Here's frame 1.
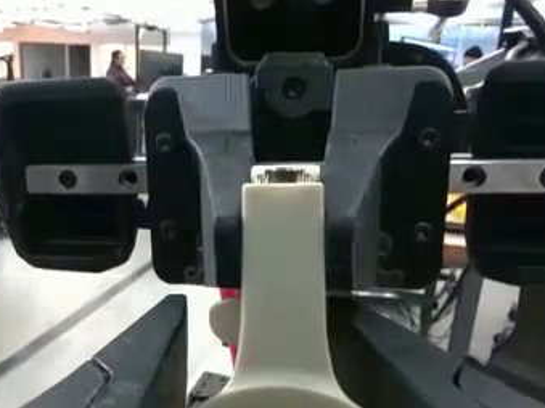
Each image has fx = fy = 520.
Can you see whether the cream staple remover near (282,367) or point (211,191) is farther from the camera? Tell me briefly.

Looks like point (211,191).

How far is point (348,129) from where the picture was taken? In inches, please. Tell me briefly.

Around 5.1in.

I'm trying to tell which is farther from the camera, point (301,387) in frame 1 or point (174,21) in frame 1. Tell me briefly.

That would be point (174,21) in frame 1.

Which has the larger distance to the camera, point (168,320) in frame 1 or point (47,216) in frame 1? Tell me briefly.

The farther one is point (47,216) in frame 1.

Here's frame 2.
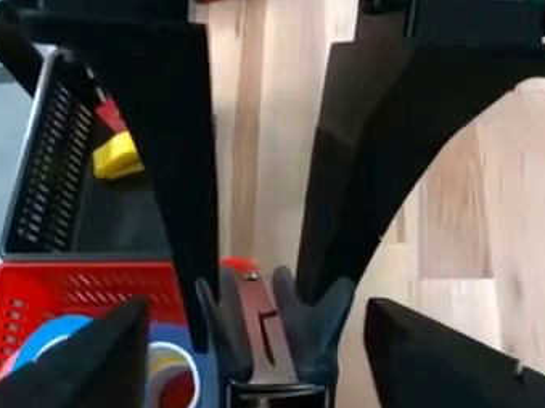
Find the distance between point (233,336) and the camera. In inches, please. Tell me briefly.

Close to 4.0in.

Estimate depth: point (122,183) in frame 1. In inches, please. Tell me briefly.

6.4in from the camera.

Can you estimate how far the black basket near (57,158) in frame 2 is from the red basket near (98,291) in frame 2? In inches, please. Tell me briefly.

Best guess: 3.9in.

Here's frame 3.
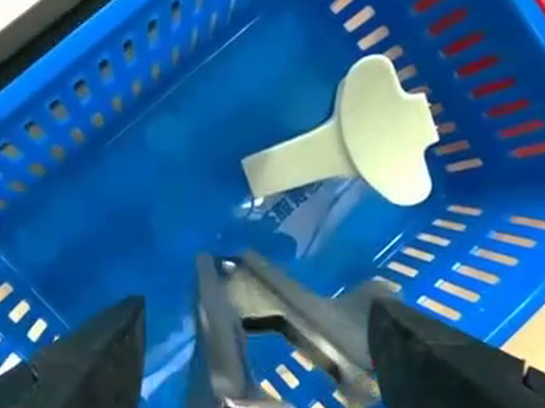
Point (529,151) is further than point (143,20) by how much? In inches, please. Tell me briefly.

by 1.7in

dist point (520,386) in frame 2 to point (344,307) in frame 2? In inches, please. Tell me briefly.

I get 1.5in.

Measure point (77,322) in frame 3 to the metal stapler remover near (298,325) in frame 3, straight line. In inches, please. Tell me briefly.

That's roughly 2.9in.

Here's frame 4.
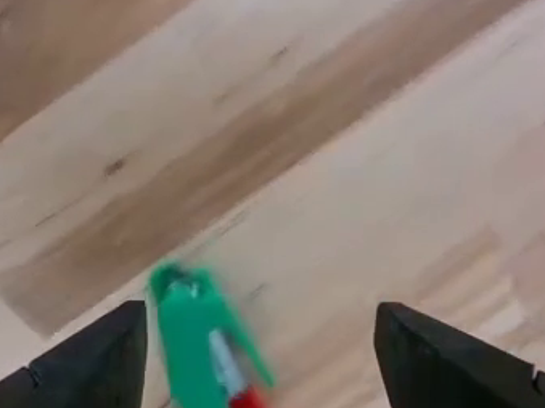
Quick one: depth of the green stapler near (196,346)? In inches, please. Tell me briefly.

It's 4.7in away.

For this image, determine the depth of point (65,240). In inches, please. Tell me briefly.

Maybe 4.6in.

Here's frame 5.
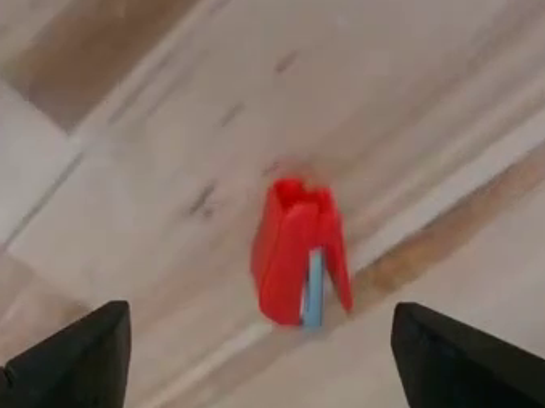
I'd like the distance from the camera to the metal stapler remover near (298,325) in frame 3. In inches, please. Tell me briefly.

Depth: 4.5in.

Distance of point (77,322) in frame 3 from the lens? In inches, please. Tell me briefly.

The depth is 5.9in.

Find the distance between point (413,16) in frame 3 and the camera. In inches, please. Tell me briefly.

I'd estimate 5.9in.

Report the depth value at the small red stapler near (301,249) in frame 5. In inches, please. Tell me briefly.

Around 5.3in.

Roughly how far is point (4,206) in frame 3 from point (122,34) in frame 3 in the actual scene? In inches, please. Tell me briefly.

Around 2.4in.

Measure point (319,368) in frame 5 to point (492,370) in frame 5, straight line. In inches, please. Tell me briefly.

Looks like 4.4in.

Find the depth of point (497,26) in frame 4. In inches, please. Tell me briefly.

5.2in, roughly.

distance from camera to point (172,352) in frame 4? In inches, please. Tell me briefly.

Looks like 4.7in.

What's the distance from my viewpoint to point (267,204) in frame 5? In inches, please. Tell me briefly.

Estimated at 5.6in.

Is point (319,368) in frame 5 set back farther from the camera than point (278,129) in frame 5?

yes

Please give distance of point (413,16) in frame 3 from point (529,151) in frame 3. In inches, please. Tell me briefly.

Roughly 1.9in in a straight line.

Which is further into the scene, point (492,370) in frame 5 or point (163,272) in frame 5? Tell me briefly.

Point (163,272) in frame 5 sits farther back.

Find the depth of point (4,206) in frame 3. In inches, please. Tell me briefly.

Roughly 5.2in from the viewpoint.

